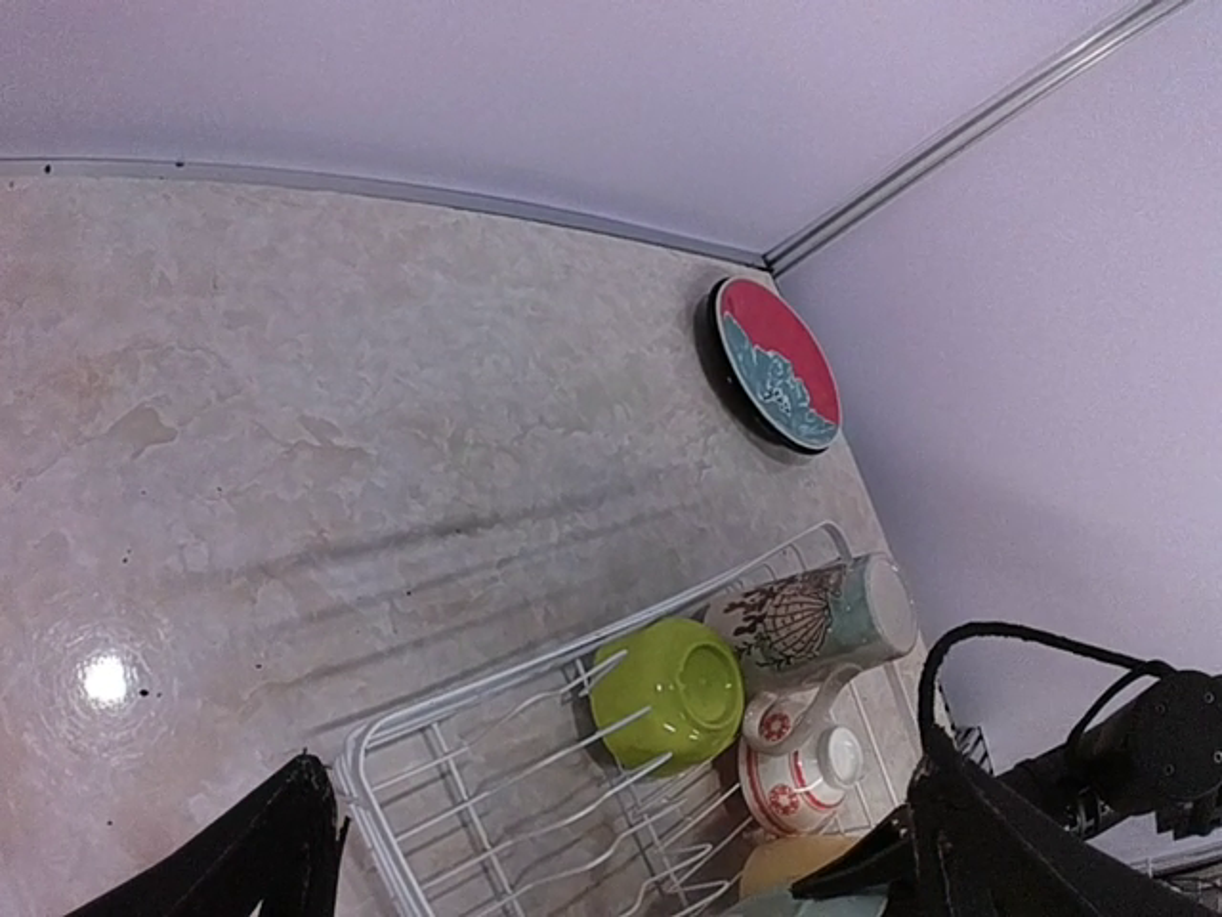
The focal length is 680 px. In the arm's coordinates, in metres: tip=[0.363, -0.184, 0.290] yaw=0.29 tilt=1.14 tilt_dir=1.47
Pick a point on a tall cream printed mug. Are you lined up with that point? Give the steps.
Tall cream printed mug: at (804, 631)
Spot straight below the gripper: (266, 791)
Error right in the image: about 0.300 m
Error up in the image: about 0.116 m
Image right, in the arm's axes = (cos(yaw), sin(yaw)) = (cos(0.29), sin(0.29)) = (0.958, 0.286)
Image up, in the arm's axes = (-sin(yaw), cos(yaw)) = (-0.286, 0.958)
Move = error right * image right + error up * image up = 0.300 * (0.958, 0.286) + 0.116 * (-0.286, 0.958) = (0.254, 0.197) m
Target = tip + move = (0.363, -0.184) + (0.254, 0.197) = (0.617, 0.013) m
Length of the move = sqrt(0.254^2 + 0.197^2) = 0.321 m
Lined up (within 0.02 m)? 0.321 >= 0.02, so no
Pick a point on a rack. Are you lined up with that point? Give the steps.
Rack: at (485, 793)
Spot straight below the gripper: (266, 791)
Error right in the image: about 0.121 m
Error up in the image: about 0.014 m
Image right, in the arm's axes = (cos(yaw), sin(yaw)) = (cos(0.29), sin(0.29)) = (0.958, 0.286)
Image up, in the arm's axes = (-sin(yaw), cos(yaw)) = (-0.286, 0.958)
Move = error right * image right + error up * image up = 0.121 * (0.958, 0.286) + 0.014 * (-0.286, 0.958) = (0.112, 0.048) m
Target = tip + move = (0.363, -0.184) + (0.112, 0.048) = (0.475, -0.136) m
Length of the move = sqrt(0.112^2 + 0.048^2) = 0.122 m
Lined up (within 0.02 m)? 0.122 >= 0.02, so no
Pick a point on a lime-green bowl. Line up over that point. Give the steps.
Lime-green bowl: at (680, 673)
Spot straight below the gripper: (266, 791)
Error right in the image: about 0.221 m
Error up in the image: about 0.089 m
Image right, in the arm's axes = (cos(yaw), sin(yaw)) = (cos(0.29), sin(0.29)) = (0.958, 0.286)
Image up, in the arm's axes = (-sin(yaw), cos(yaw)) = (-0.286, 0.958)
Move = error right * image right + error up * image up = 0.221 * (0.958, 0.286) + 0.089 * (-0.286, 0.958) = (0.186, 0.148) m
Target = tip + move = (0.363, -0.184) + (0.186, 0.148) = (0.549, -0.036) m
Length of the move = sqrt(0.186^2 + 0.148^2) = 0.238 m
Lined up to begin with (within 0.02 m)? 0.238 >= 0.02, so no
